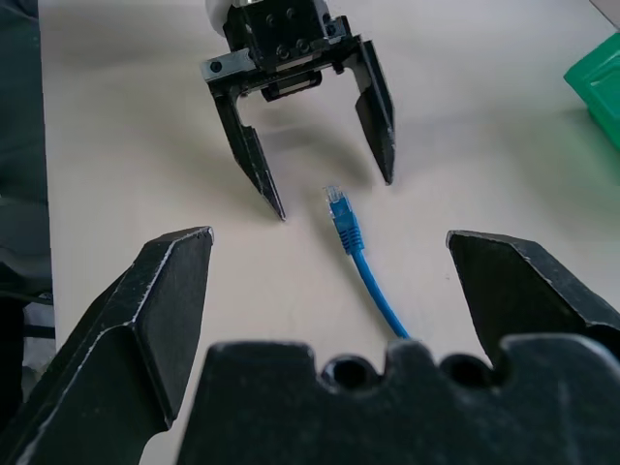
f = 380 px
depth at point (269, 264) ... 19.6 centimeters
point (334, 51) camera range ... 20.0 centimeters
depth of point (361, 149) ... 22.8 centimeters
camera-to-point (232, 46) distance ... 20.4 centimeters
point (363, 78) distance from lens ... 20.8 centimeters
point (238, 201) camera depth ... 21.1 centimeters
